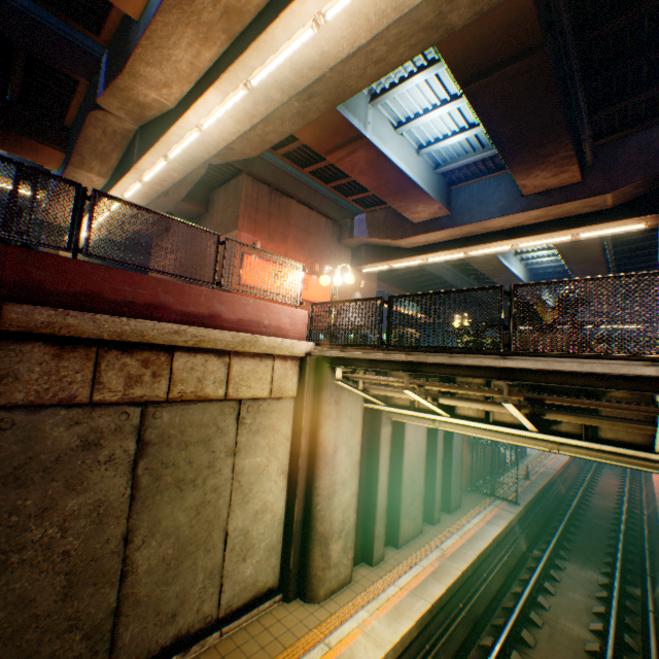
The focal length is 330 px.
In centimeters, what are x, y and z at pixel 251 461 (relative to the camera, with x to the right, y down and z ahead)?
(-179, 304, 758)

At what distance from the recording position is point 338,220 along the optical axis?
22.5m

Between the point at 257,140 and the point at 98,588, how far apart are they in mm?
12160

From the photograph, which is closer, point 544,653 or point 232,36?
point 232,36

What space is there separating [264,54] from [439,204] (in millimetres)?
11244

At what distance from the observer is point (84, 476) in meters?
5.29

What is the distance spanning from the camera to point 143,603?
19.3ft

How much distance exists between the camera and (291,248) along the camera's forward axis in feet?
63.1

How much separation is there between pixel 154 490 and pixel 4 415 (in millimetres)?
2634

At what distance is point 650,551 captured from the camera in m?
13.8

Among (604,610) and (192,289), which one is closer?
(192,289)

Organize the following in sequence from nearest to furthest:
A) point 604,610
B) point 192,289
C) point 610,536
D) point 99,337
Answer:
point 99,337 < point 192,289 < point 604,610 < point 610,536

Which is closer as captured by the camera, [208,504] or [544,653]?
[208,504]

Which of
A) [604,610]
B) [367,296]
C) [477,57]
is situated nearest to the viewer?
[477,57]

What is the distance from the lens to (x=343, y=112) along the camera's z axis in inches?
427

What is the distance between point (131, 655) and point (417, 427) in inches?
359

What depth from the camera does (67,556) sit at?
16.8 ft

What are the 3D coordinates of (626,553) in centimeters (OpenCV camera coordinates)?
(1250, 943, 1387)

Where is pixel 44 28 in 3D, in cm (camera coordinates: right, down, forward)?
(-974, -1030, 1127)

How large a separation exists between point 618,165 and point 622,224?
2562 millimetres

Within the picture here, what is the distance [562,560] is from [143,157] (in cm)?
2185

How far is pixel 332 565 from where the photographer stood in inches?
327

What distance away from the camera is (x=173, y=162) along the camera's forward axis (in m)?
11.7
